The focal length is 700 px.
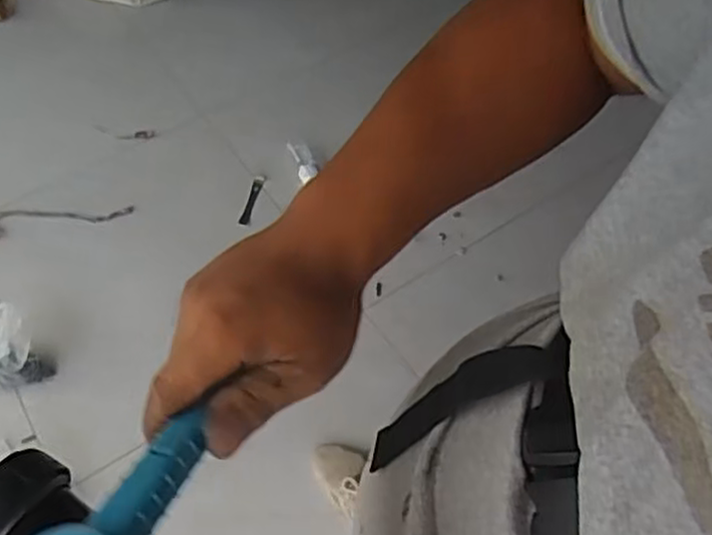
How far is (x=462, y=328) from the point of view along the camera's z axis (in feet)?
6.021

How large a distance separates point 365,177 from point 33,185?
1.547 m

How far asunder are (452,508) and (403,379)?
144.3cm

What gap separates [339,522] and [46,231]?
37.91 inches

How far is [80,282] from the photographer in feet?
5.260

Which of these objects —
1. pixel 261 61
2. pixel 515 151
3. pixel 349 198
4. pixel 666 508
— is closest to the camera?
pixel 666 508

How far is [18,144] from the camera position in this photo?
68.49 inches

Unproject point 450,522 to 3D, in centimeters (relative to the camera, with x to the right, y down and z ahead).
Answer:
(4.4, 12.6, 37.3)

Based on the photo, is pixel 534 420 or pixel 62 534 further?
pixel 534 420

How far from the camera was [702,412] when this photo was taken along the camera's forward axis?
281 mm

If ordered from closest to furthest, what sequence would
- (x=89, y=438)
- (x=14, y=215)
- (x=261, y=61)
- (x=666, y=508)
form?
(x=666, y=508) < (x=89, y=438) < (x=14, y=215) < (x=261, y=61)

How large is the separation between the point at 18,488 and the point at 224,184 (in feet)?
5.085

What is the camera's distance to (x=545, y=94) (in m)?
0.441

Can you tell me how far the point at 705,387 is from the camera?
0.281m

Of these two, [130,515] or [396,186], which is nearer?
[130,515]

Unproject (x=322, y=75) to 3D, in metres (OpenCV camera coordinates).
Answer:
(-0.106, -0.595, 2.118)

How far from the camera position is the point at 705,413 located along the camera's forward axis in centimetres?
28.0

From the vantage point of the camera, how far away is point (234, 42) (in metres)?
2.069

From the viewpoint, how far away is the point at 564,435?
13.66 inches

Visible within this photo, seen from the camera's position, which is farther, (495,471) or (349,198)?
(349,198)

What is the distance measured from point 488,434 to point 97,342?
1.344 meters

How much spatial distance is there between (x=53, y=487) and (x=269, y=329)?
12.8cm

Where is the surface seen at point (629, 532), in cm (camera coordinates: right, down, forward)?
(10.0, 9.7, 29.1)
